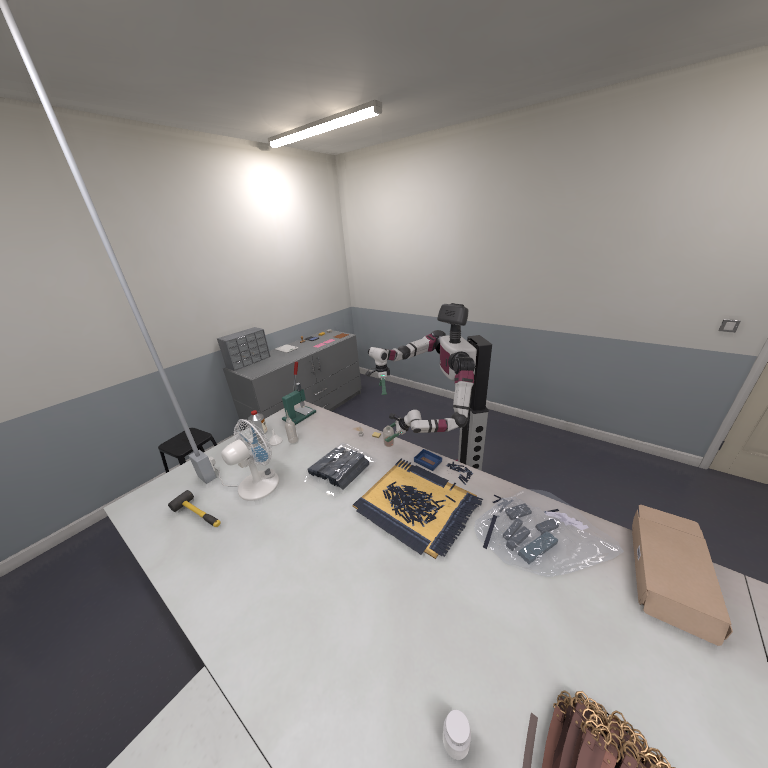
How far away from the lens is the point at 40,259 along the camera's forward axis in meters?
1.902

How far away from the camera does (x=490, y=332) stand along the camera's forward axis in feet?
10.482

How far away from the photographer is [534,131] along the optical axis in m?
2.354

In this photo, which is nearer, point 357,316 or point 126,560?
point 126,560

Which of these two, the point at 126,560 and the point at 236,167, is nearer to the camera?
the point at 126,560

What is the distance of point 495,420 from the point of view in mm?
3347

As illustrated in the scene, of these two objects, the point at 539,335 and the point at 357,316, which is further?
the point at 357,316

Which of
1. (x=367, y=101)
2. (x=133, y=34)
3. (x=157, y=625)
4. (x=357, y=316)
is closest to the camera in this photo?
(x=133, y=34)

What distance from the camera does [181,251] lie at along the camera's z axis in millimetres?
2487

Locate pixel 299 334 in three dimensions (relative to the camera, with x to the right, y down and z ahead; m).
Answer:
(-1.000, -0.586, 3.626)

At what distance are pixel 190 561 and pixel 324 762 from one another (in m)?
0.864

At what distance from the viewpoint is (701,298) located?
2.178m

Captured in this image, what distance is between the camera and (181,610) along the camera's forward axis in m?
1.121

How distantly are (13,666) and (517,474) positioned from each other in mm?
3344

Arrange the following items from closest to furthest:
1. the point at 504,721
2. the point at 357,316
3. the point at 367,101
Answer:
1. the point at 504,721
2. the point at 367,101
3. the point at 357,316

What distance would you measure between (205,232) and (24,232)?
3.489ft

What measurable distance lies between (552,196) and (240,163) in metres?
2.652

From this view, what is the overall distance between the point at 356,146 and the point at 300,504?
11.306 feet

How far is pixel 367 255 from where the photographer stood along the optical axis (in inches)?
146.71

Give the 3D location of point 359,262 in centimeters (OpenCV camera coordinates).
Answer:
(-30.7, -152.3, 384.0)

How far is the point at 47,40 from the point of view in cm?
123.5

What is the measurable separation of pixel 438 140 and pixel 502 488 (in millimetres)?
2995

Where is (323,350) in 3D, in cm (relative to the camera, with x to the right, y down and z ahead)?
(-65.4, -36.2, 331.3)
